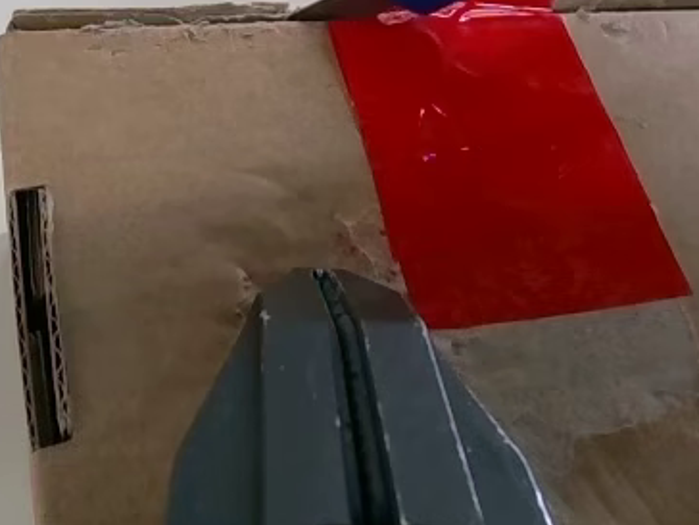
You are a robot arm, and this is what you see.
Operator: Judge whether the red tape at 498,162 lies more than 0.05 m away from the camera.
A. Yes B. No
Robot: A.
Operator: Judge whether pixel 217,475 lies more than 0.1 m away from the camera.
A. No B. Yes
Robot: A.
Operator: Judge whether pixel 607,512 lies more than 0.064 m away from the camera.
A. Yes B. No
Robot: A.
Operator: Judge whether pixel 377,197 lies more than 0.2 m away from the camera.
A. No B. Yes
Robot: A.
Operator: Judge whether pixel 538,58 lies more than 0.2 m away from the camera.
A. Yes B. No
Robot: B.
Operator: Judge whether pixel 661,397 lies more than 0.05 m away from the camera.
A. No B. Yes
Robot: B.
